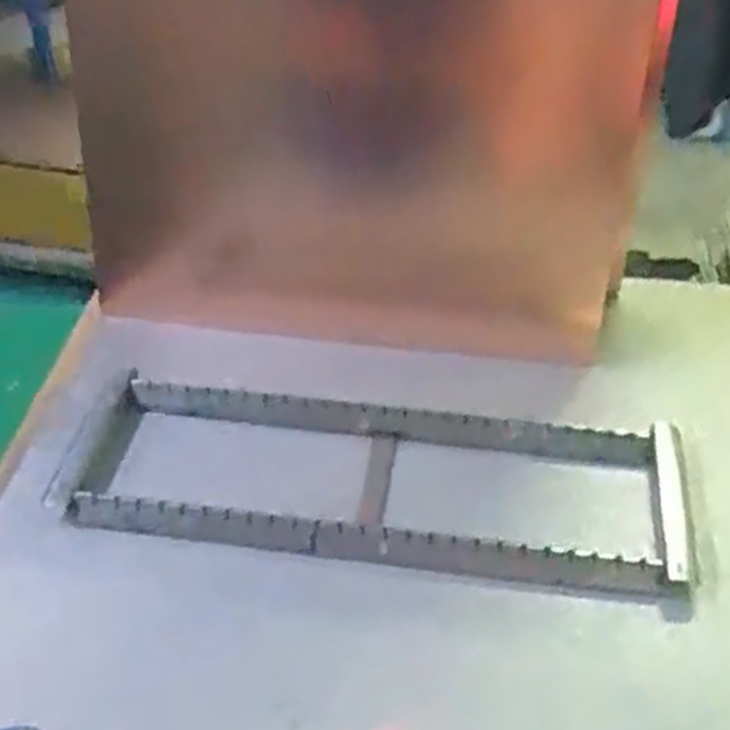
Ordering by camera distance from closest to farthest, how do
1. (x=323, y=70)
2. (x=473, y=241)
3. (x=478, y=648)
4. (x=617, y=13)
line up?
1. (x=478, y=648)
2. (x=617, y=13)
3. (x=323, y=70)
4. (x=473, y=241)

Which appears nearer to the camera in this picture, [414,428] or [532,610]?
[532,610]

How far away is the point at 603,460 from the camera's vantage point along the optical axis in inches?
34.14

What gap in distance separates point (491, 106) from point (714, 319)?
1.357 ft

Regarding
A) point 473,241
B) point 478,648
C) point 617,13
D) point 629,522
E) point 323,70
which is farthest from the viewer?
point 473,241

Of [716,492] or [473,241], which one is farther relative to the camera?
[473,241]

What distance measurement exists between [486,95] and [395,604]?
0.714 m

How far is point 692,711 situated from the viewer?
685mm

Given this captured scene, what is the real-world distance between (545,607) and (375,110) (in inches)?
30.68

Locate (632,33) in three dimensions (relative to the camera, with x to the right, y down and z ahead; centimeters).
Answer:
(31.1, -38.5, 114.8)

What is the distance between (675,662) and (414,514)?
10.13 inches

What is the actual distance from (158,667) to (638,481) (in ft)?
1.399

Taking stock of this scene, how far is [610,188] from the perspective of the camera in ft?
4.344

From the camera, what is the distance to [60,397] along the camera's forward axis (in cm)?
93.9

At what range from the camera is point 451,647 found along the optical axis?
2.486 feet

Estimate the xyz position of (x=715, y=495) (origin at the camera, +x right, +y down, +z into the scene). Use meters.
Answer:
(0.299, 0.111, 0.836)

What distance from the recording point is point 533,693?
2.372 feet

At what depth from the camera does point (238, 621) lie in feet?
2.529

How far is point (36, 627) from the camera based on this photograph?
0.759 meters

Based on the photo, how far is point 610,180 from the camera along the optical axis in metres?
1.316

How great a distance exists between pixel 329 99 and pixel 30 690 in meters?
0.900

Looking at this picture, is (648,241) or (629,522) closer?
(629,522)

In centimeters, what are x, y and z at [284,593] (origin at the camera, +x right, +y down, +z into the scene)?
(-6.4, 18.1, 78.1)
